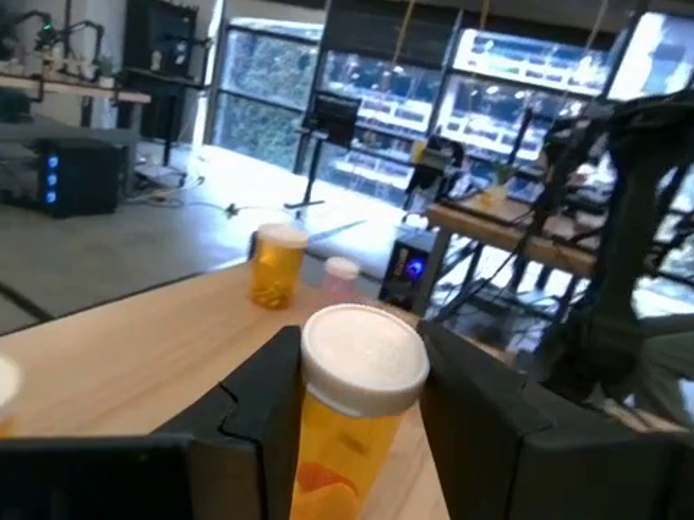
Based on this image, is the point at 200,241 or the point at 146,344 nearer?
the point at 146,344

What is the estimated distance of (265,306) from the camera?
1.312ft

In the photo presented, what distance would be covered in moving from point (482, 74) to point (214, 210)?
2534 mm

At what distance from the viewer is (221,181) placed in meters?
4.413

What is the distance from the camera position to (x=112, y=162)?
3.089 m

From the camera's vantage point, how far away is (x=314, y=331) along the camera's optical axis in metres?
0.093

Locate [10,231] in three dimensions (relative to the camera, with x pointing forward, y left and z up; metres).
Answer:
(2.546, 1.941, 0.163)

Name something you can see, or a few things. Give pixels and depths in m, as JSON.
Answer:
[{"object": "orange medicine bottle", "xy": [347, 405], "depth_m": 0.087}]

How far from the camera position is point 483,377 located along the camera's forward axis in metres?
0.078

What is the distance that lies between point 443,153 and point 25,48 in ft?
10.508

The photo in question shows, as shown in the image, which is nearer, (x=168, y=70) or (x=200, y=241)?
(x=200, y=241)

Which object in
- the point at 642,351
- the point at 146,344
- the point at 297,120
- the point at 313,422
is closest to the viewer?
the point at 313,422

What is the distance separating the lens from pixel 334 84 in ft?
14.637

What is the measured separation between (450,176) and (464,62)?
0.993m

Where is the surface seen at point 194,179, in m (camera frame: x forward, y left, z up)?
(4.251, 1.419, 0.744)

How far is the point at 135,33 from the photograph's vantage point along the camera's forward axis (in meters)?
3.737

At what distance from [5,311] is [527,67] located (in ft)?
13.115

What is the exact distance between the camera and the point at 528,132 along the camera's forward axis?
366.7cm
